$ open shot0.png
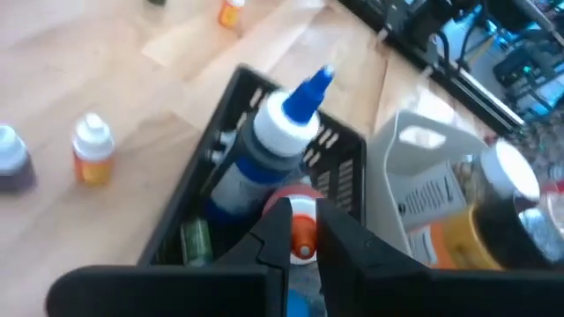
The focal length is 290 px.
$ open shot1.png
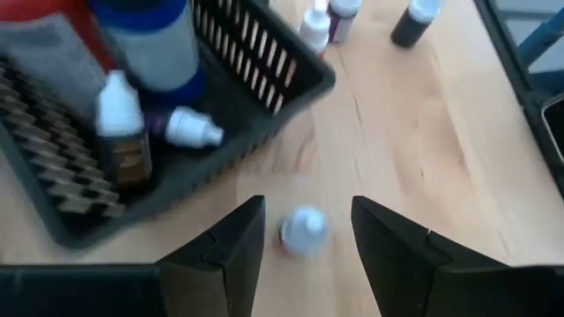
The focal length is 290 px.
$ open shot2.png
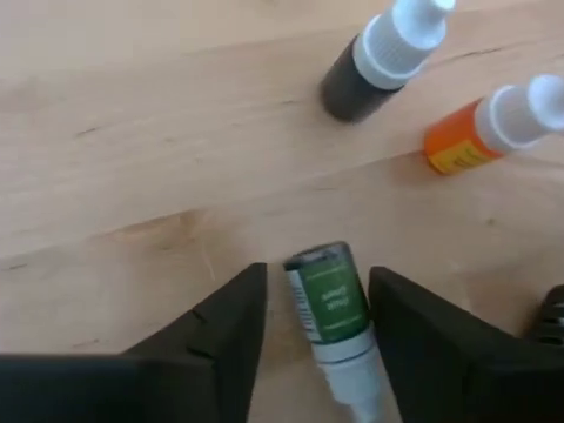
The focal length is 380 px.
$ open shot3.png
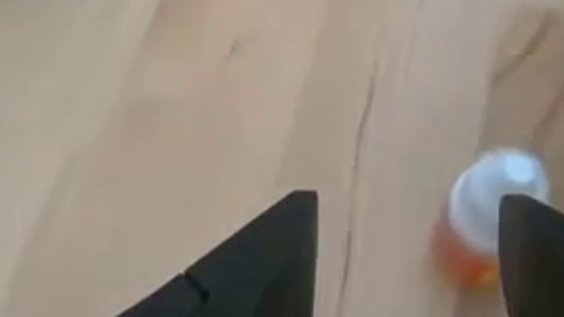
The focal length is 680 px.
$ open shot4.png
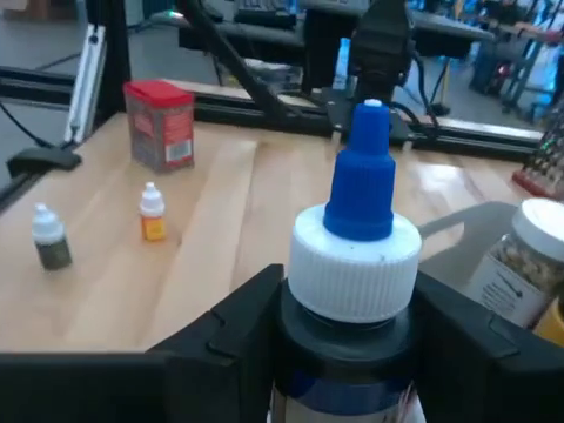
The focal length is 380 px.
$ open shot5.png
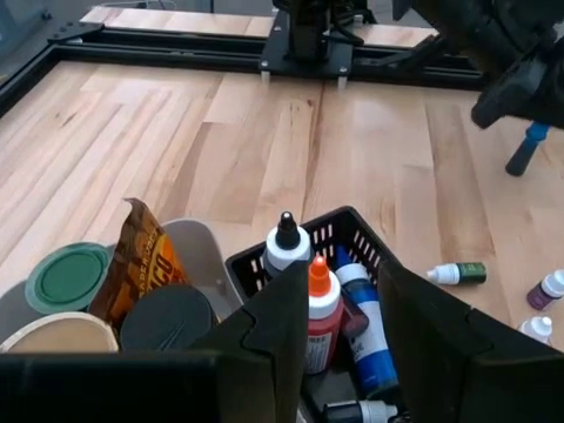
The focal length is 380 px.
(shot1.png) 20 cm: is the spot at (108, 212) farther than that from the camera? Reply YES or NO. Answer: NO.
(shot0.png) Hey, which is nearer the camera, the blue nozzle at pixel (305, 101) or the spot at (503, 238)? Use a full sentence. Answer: Of the blue nozzle at pixel (305, 101) and the spot at (503, 238), the camera is closer to the blue nozzle at pixel (305, 101).
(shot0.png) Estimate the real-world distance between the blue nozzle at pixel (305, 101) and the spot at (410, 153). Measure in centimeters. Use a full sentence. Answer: distance from the blue nozzle at pixel (305, 101) to the spot at (410, 153) is roughly 19.9 cm
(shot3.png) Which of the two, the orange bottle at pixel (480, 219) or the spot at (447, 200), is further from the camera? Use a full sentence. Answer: Between the orange bottle at pixel (480, 219) and the spot at (447, 200), the object deeper in the scene is the spot at (447, 200).
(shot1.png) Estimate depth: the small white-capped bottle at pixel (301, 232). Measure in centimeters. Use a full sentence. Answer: Measured from the camera, the small white-capped bottle at pixel (301, 232) is 12.6 cm away.
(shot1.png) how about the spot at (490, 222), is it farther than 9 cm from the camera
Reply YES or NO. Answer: YES.
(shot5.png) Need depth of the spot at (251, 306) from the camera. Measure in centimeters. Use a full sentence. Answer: The camera sees the spot at (251, 306) at a depth of 7.6 cm.
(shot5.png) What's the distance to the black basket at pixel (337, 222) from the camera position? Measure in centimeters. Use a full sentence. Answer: Along the camera's viewing axis, the black basket at pixel (337, 222) is 31.2 cm out.
